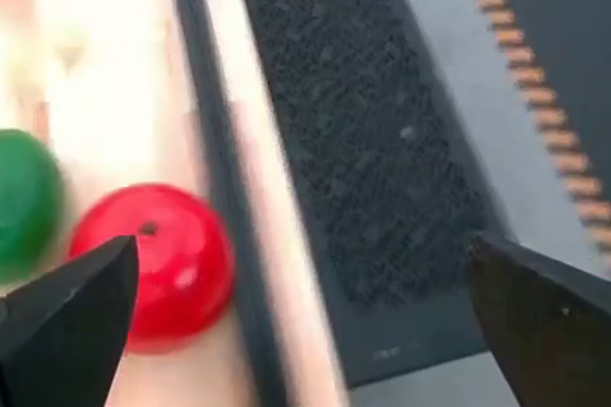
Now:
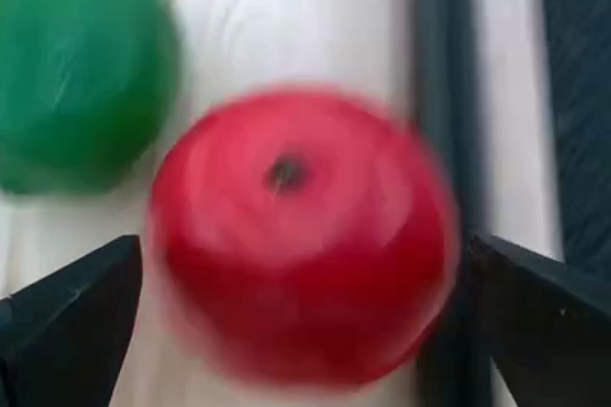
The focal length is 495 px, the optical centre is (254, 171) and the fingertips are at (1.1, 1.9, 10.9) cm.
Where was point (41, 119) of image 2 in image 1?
out of view
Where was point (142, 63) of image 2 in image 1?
[40, 190]
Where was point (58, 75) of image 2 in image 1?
out of view
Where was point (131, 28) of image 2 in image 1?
[31, 171]
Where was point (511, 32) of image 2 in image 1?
[259, 128]
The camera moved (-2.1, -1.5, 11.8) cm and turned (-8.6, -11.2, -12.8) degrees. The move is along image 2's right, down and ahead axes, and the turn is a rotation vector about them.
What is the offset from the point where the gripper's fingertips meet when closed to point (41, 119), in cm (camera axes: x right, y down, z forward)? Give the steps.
Match in image 1: out of view, so can't triangulate
Estimated depth ≈ 14.0 cm
Right of the camera = (x − centre x) × depth / focal length = (41 − 254) × 14.0 / 495 = -6.0 cm
Down from the camera = (y − centre y) × depth / focal length = (119 − 171) × 14.0 / 495 = -1.5 cm
Offset = (right, down, depth) − fingertips = (-6.0, -1.5, 14.0) − (1.1, 1.9, 10.9) = (-7.1, -3.4, 3.1) cm
Would closing now pinch that exact spot? no
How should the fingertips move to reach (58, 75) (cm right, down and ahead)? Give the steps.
Match in image 1: out of view, so can't triangulate
Estimated depth ≈ 14.0 cm
Right of the camera = (x − centre x) × depth / focal length = (58 − 254) × 14.0 / 495 = -5.5 cm
Down from the camera = (y − centre y) × depth / focal length = (75 − 171) × 14.0 / 495 = -2.7 cm
Offset = (right, down, depth) − fingertips = (-5.5, -2.7, 14.0) − (1.1, 1.9, 10.9) = (-6.6, -4.6, 3.1) cm
Would closing now pinch that exact spot? no
